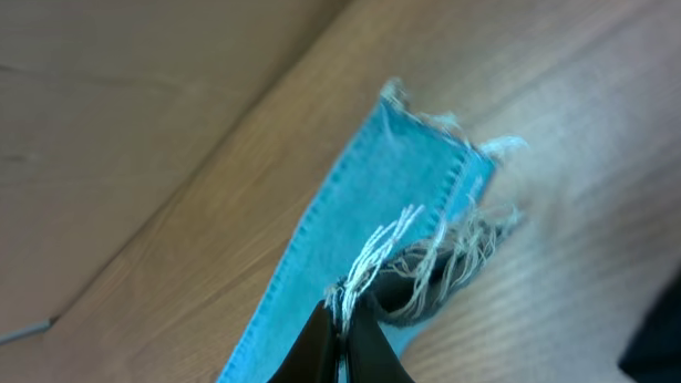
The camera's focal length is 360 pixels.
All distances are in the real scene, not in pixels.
[request] Please compute the straight-line distance between pixel (411, 102) and pixel (120, 70).
[reply] Roughly 9.5 inches in a straight line.
[request] Any idea how far pixel (618, 259) is from pixel (291, 124)?
[reply] That's roughly 12.4 inches.
[request] Give the depth of pixel (291, 124) relative to the camera.
[reply] It's 15.7 inches away.
[request] depth check: pixel (120, 70) vs pixel (202, 163), which is farther
[reply] pixel (202, 163)
